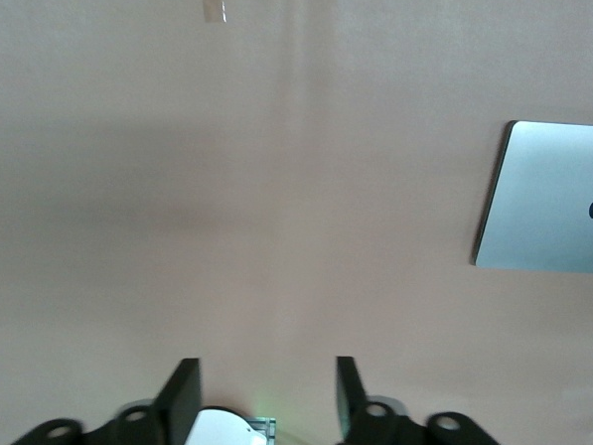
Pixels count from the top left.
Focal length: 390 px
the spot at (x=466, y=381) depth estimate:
658 mm
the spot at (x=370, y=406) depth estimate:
112 mm
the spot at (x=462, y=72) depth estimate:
469 mm
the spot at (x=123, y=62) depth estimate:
453 mm
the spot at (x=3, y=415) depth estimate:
657 mm
